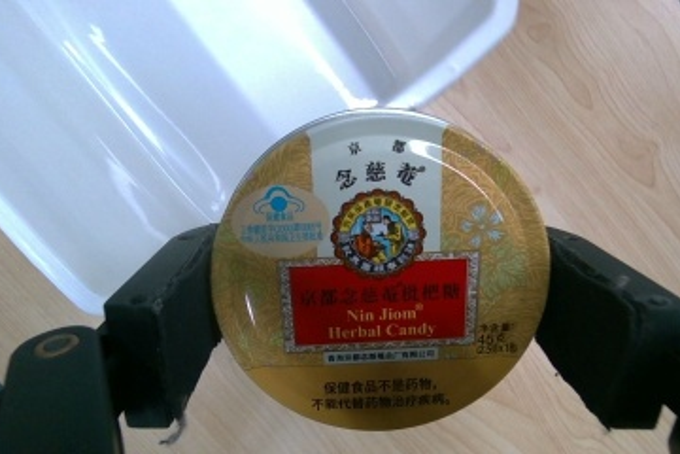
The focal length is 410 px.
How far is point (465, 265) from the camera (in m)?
0.074
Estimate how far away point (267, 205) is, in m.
0.071
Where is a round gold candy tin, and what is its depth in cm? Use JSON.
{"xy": [380, 260], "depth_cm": 7.3}
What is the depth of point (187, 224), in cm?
25.4
